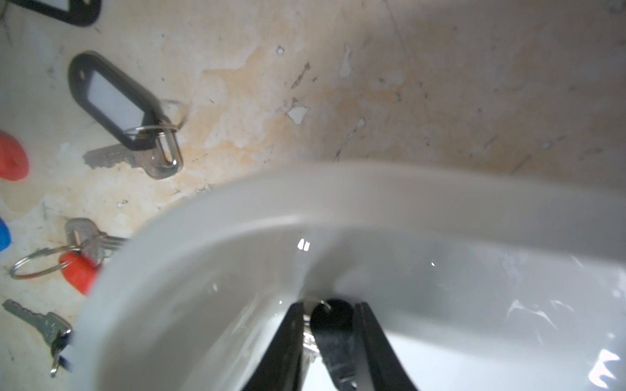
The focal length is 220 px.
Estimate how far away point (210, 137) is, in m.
0.092
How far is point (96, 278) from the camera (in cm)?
11.8
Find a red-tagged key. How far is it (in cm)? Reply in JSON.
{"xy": [79, 272], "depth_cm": 12.1}
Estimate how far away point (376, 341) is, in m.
0.071
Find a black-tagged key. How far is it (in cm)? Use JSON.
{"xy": [118, 102], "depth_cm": 9.5}
